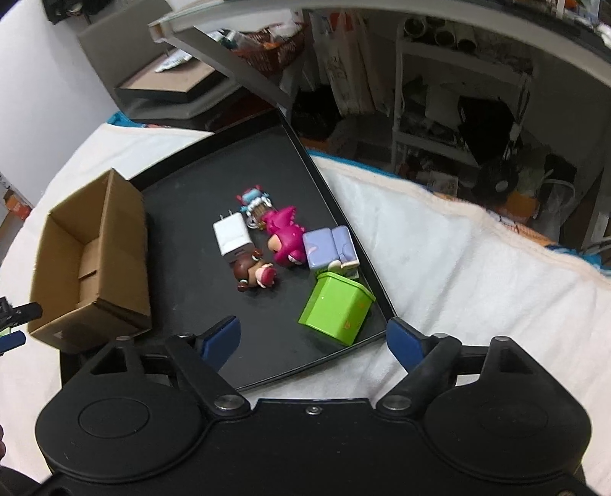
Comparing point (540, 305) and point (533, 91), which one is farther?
point (533, 91)

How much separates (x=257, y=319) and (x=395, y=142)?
22.69 inches

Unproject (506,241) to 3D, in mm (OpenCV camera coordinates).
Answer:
(209, -11, 259)

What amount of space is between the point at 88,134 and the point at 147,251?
1.553 m

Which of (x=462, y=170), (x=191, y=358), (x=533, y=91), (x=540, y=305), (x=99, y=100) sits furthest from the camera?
(x=99, y=100)

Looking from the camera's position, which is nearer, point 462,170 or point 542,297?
point 542,297

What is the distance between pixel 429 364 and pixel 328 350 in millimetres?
183

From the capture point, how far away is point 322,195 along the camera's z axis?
32.8 centimetres

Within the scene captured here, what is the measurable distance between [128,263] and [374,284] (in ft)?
0.846

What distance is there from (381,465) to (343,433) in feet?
0.037

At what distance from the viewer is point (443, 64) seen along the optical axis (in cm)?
56.5

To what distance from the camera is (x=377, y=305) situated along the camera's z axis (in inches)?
10.07

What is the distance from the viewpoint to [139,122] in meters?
0.632

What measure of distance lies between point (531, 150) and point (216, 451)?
2.400 ft

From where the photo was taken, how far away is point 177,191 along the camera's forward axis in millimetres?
376

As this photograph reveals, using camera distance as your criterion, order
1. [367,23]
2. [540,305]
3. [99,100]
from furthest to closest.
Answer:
[99,100] → [367,23] → [540,305]

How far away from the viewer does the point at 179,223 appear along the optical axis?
34.6 cm

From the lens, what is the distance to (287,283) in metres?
0.284

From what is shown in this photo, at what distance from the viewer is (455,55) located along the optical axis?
38.4 centimetres

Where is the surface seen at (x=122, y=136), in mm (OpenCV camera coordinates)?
(-458, -276, 527)

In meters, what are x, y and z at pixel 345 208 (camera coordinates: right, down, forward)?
(0.035, -0.048, 0.310)

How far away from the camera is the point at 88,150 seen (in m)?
0.556

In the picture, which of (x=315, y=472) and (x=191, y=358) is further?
(x=191, y=358)
